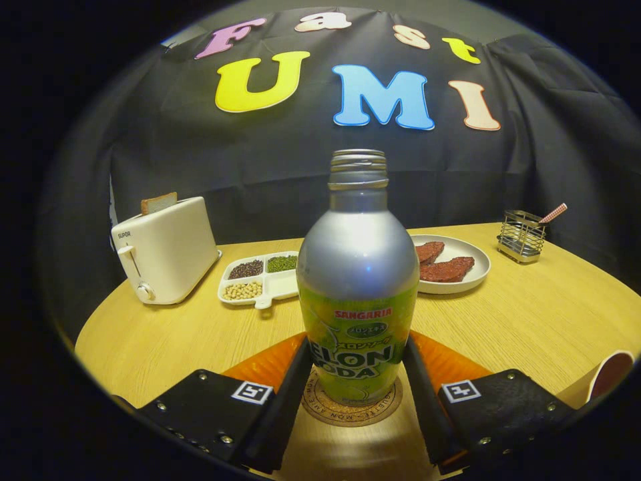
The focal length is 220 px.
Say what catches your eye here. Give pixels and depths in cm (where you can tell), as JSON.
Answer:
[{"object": "orange mat", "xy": [259, 365], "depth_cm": 9.5}, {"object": "white toaster", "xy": [163, 251]}, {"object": "round cork coaster", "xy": [352, 409], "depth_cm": 10.8}, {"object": "soda bottle", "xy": [356, 280], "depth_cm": 7.9}, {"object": "white plate", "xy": [472, 266], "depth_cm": 28.1}, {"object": "white divided tray", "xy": [262, 280], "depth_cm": 31.9}]

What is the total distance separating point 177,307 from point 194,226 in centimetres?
16.1

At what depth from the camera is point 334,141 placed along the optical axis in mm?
549

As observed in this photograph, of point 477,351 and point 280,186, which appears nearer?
point 477,351

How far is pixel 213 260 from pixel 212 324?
20.0 centimetres

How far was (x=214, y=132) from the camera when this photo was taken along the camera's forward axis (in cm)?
50.0

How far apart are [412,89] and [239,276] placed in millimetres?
785

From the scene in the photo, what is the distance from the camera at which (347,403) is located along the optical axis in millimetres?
112

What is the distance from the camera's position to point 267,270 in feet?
1.17

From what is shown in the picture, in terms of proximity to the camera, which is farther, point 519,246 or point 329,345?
point 519,246

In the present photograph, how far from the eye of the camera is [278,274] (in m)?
0.33

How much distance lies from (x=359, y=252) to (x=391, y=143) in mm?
613

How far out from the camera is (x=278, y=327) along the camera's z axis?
23.2 cm

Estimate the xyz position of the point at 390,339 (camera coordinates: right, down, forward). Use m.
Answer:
(0.032, 0.054, 0.091)

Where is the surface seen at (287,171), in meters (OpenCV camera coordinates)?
(-0.094, -0.212, 0.560)

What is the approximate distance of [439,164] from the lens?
23.01 inches

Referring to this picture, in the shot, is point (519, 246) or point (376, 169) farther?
point (519, 246)

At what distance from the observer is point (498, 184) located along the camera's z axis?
0.60 metres
